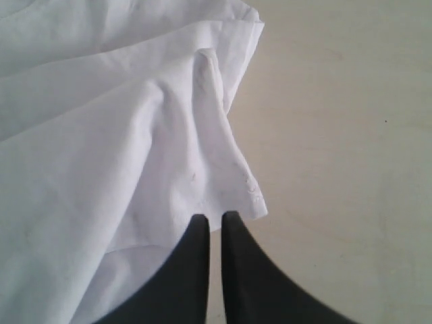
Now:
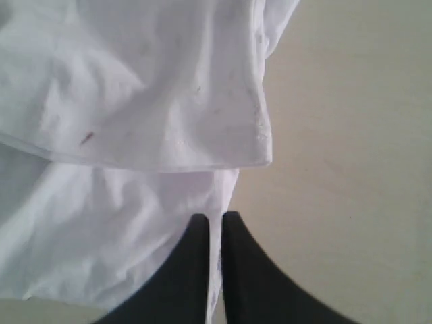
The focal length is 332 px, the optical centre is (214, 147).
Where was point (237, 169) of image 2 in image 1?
hidden
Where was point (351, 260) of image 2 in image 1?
hidden
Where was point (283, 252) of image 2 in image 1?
hidden
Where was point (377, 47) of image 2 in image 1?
[319, 105]
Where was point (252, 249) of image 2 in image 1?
on the gripper
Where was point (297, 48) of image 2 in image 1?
[249, 111]
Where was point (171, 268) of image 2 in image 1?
on the gripper
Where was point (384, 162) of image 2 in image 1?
[338, 208]
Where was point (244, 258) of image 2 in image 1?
on the gripper
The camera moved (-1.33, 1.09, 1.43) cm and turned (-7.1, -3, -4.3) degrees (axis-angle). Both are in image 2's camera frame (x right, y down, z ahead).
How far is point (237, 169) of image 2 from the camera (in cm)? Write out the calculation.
Same point in image 1: hidden, so can't triangulate
Estimated depth ≈ 21.1 cm
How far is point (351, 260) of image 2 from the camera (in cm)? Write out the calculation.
Same point in image 1: hidden, so can't triangulate
Estimated depth ≈ 21.3 cm
